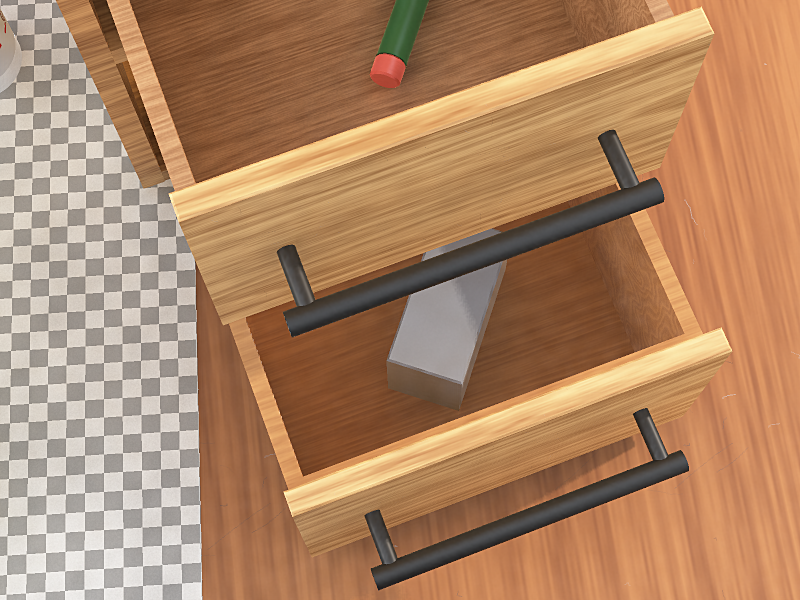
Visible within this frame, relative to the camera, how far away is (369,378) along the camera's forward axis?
0.791 meters

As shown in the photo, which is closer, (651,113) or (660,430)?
(651,113)

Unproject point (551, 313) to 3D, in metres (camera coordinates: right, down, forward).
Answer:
(0.082, 0.007, 0.801)

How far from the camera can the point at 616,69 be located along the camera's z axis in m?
0.545

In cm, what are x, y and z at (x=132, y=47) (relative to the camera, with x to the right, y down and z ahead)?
(-10.4, -9.8, 57.5)

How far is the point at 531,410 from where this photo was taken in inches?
25.72

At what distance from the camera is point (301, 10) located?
69.5 cm

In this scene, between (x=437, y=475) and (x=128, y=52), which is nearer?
(x=128, y=52)

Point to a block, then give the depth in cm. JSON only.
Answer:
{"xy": [444, 332], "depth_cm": 73.8}

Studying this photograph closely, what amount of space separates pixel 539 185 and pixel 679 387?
0.133 metres

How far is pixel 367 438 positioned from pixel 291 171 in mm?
277

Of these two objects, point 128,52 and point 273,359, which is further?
point 273,359

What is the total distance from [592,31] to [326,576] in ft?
1.036

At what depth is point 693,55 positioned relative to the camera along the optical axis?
1.838 ft

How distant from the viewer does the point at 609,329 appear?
2.617ft

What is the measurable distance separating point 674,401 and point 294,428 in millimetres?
200

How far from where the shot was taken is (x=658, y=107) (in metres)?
0.598

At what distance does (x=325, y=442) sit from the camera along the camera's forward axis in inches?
30.72
